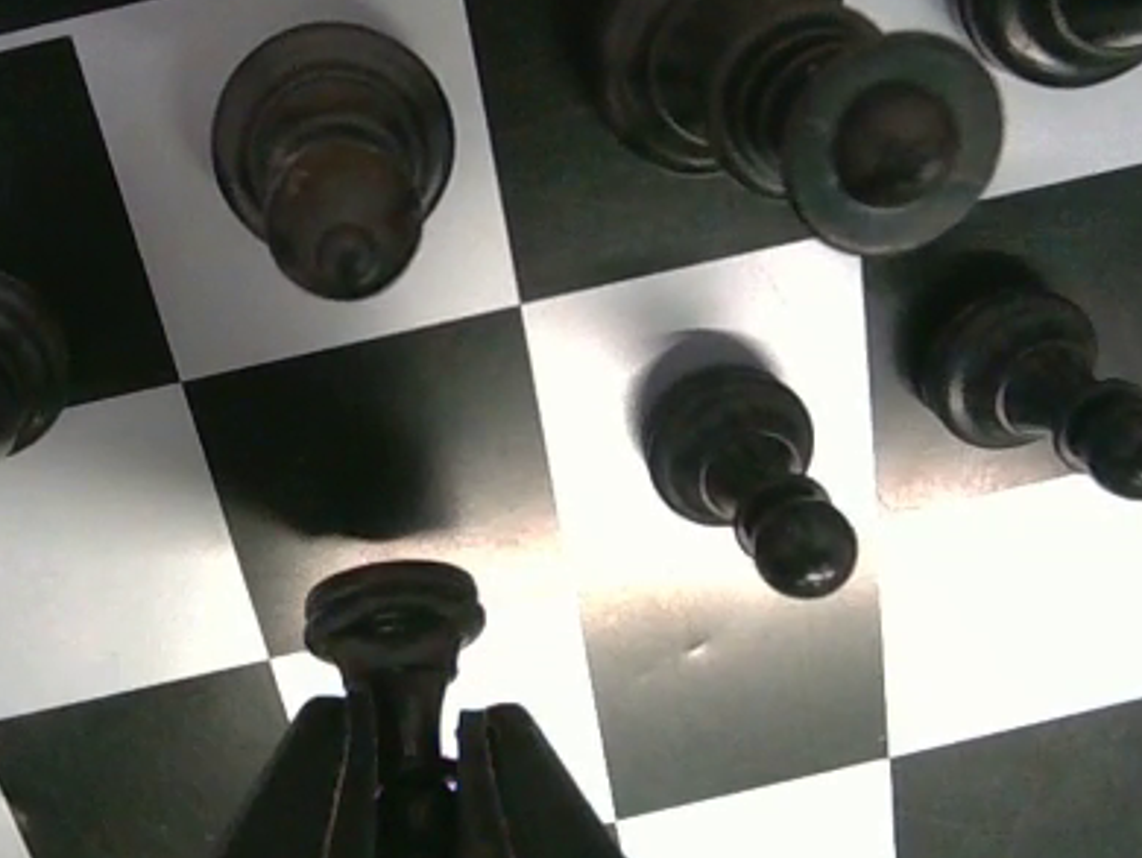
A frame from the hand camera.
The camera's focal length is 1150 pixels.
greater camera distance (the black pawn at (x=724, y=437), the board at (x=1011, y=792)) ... board
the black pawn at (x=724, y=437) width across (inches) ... 0.5
